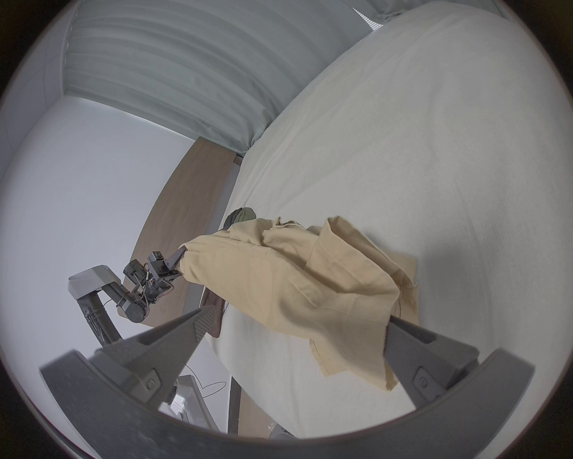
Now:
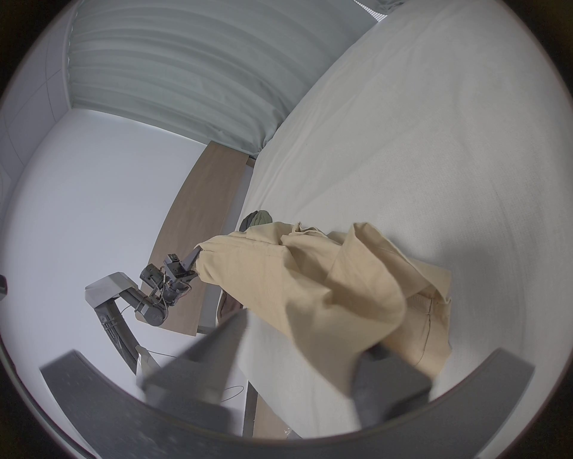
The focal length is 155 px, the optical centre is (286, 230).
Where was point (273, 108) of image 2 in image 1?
[263, 107]
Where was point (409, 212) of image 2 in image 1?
[379, 209]
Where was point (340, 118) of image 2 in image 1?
[325, 122]
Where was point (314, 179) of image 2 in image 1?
[296, 178]
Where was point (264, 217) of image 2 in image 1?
[248, 213]
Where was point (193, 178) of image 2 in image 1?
[179, 174]
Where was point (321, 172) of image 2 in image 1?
[304, 172]
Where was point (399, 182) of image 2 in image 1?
[372, 181]
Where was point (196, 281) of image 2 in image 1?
[179, 280]
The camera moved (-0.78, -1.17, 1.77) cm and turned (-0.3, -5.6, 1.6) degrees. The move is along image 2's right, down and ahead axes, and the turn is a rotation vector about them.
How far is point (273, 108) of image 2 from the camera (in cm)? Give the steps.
In image 1: (263, 107)
Lens distortion: too large to triangulate
Depth by eye: about 94.3 cm
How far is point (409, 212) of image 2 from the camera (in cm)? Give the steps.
In image 1: (379, 209)
Lens distortion: too large to triangulate
Depth by eye: about 15.5 cm
